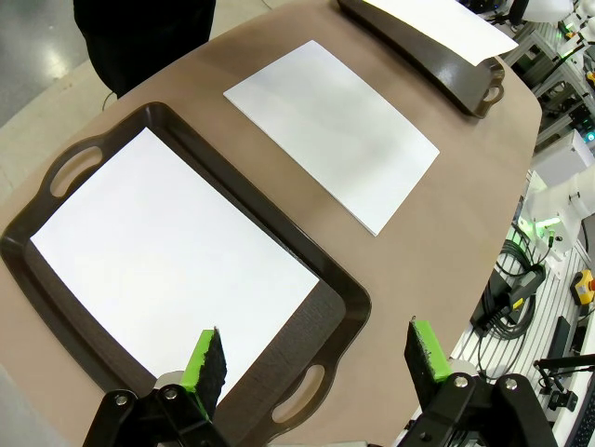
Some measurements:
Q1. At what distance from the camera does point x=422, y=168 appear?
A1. About 52.3 cm.

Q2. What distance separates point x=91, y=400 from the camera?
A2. Roughly 28.5 cm.

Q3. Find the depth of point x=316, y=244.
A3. About 40.8 cm from the camera.

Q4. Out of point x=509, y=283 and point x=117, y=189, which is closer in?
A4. Point x=117, y=189.

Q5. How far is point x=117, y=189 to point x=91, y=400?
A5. Approximately 24.4 cm.

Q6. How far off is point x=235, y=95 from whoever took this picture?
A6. Around 45.2 cm.

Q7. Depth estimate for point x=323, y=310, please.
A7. I'd say 39.5 cm.

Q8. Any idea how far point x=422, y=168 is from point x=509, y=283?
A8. It comes to 41.5 cm.

